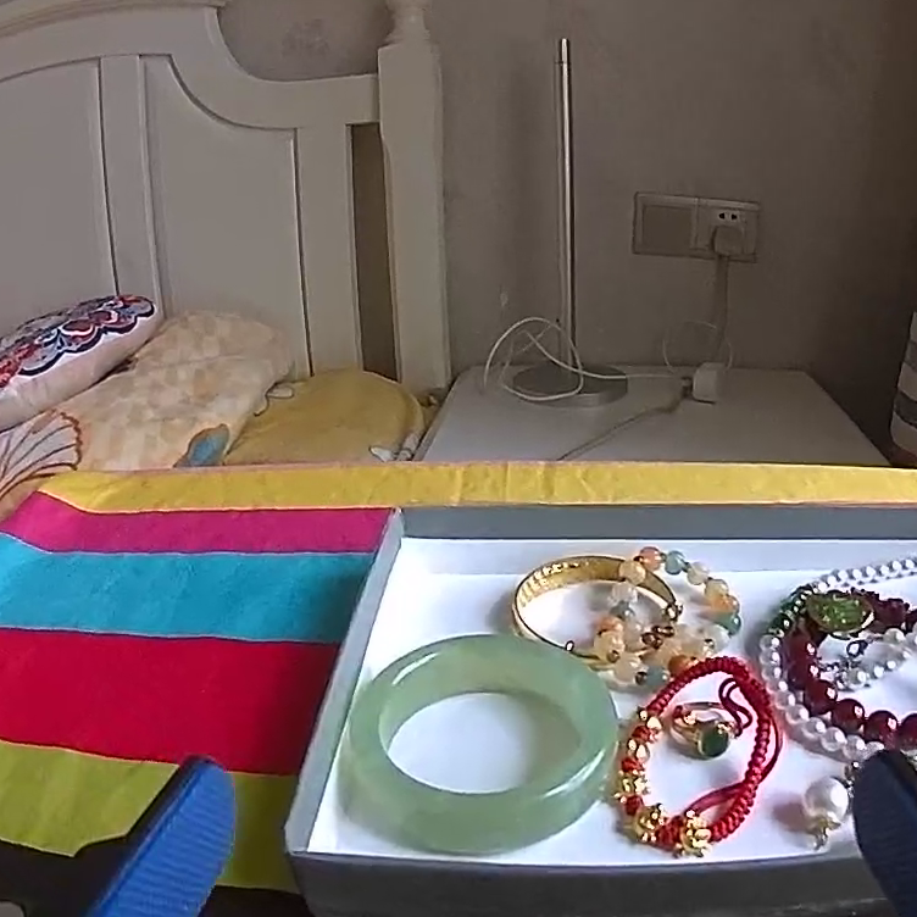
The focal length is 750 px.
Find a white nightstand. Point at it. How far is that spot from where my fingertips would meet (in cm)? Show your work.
Where the fingertips would meet: pixel (542, 747), depth ≈ 13.1 cm
White nightstand: pixel (767, 417), depth ≈ 86.1 cm
Forward = object depth - fingertip depth = 86.1 - 13.1 = 73.0 cm
Right of the fingertips ≈ 26.7 cm
Down from the fingertips ≈ -19.5 cm
Total distance = sqrt(forward^2 + right^2 + down^2) = sqrt(73.0^2 + 26.7^2 + (-19.5)^2) = 80.1 cm
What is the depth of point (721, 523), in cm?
29.9
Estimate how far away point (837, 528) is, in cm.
29.9
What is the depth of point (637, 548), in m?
0.30
